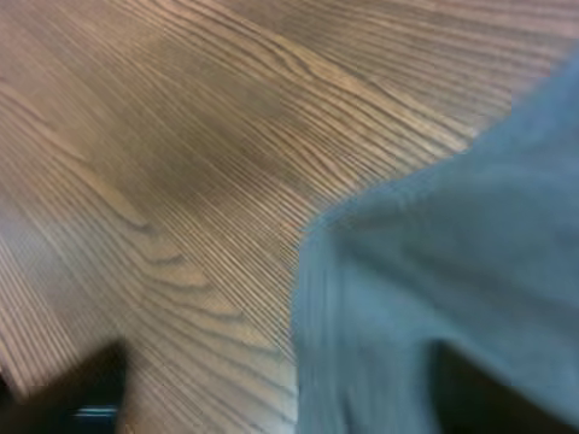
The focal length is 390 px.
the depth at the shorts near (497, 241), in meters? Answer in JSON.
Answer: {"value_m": 0.195}
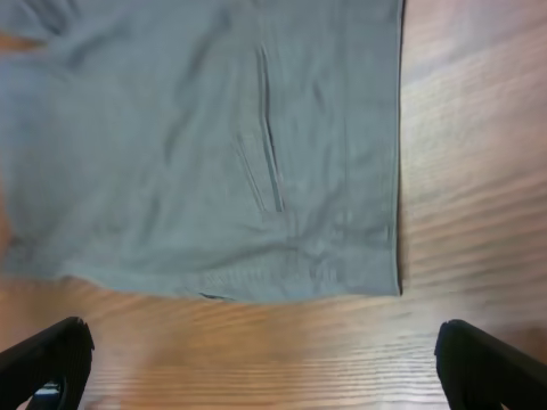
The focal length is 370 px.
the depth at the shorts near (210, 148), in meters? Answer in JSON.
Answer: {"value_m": 0.339}
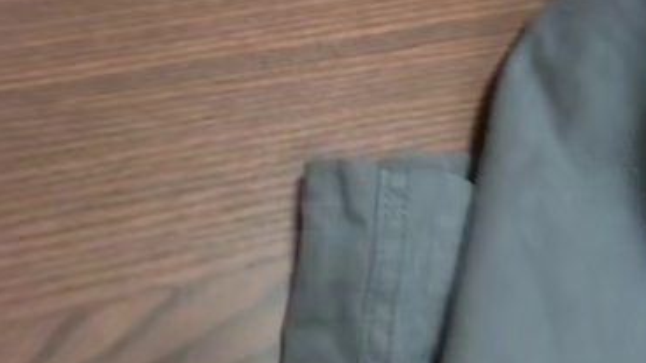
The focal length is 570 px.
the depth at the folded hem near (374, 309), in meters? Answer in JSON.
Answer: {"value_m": 0.197}
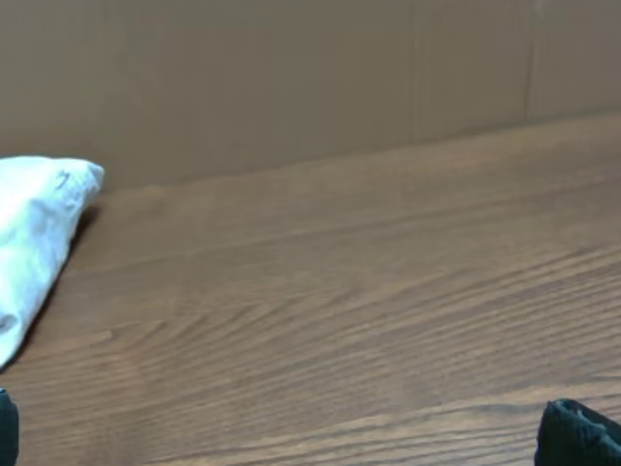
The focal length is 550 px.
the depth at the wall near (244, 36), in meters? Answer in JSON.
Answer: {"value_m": 0.548}
